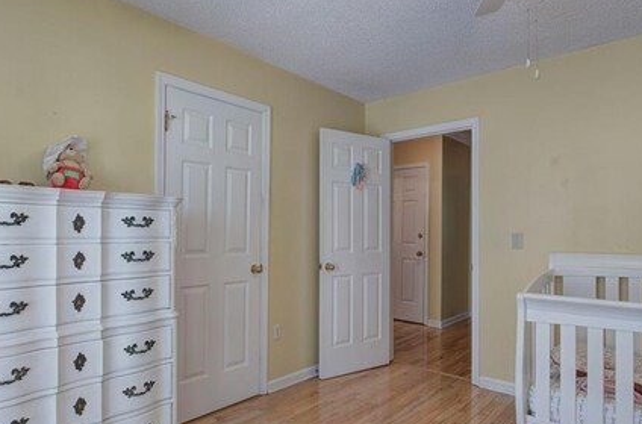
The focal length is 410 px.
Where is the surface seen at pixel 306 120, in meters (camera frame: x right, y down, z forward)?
(-0.13, -0.72, 3.34)

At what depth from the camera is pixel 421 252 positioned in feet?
16.9

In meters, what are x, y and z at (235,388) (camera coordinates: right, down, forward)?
(-0.58, 1.20, 2.71)

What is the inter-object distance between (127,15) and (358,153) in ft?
6.42

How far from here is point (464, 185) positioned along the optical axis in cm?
553

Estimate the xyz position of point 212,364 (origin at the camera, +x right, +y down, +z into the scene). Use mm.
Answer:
(-703, 982, 2583)

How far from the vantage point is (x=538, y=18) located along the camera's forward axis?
248cm

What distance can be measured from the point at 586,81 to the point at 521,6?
2.92ft

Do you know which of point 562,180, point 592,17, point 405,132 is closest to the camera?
point 592,17

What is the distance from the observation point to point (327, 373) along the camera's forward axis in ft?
10.6

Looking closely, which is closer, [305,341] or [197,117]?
[197,117]

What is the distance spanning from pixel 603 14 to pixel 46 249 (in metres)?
3.00

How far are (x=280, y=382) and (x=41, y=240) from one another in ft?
6.84

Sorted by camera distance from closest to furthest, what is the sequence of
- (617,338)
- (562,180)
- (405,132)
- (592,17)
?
(617,338) < (592,17) < (562,180) < (405,132)

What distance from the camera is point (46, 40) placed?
75.9 inches

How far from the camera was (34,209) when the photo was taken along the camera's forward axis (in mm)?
1420

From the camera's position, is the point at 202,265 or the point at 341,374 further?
the point at 341,374

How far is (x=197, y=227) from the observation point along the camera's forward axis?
8.36 feet

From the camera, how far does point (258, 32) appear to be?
257 centimetres

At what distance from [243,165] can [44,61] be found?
1248 millimetres

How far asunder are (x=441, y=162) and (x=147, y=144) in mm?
3668

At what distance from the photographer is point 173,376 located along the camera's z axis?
1.83 metres

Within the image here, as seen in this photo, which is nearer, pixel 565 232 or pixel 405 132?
pixel 565 232
